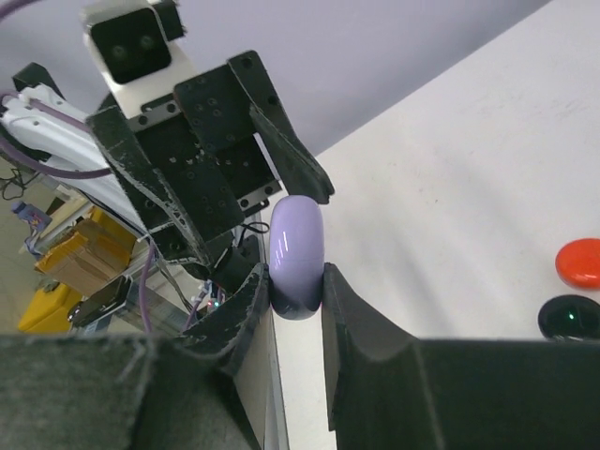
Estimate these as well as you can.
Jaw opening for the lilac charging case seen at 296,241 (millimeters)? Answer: 19 mm
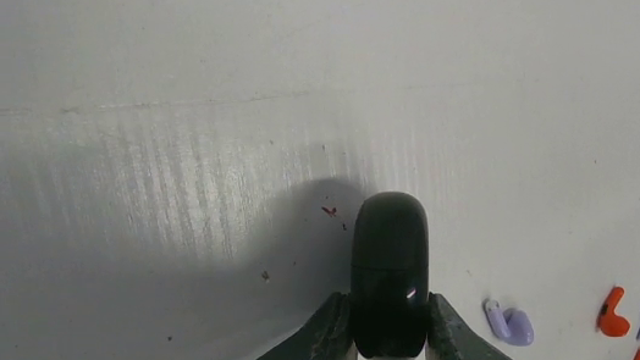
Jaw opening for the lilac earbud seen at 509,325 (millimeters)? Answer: 16 mm
